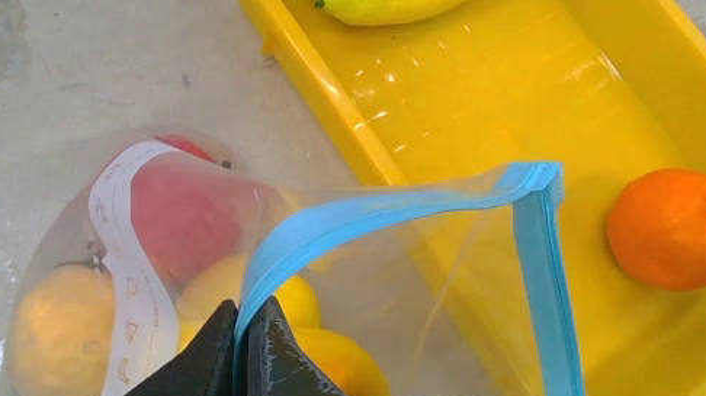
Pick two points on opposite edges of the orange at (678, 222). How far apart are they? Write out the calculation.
True size ≈ 7.2 cm
Edge pixels: (678, 168), (678, 290)
Size in the image = 290 - 168 = 122 px
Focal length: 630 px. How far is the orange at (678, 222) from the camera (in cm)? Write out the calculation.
Distance from the camera = focal length * true size / size in the image = 630 * 7.2 / 122 = 37.2 cm
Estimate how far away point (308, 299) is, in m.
0.317
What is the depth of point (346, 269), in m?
0.381
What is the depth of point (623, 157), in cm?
43.3
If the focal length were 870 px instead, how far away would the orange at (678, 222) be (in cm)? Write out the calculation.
Distance from the camera = focal length * true size / size in the image = 870 * 7.2 / 122 = 51.3 cm
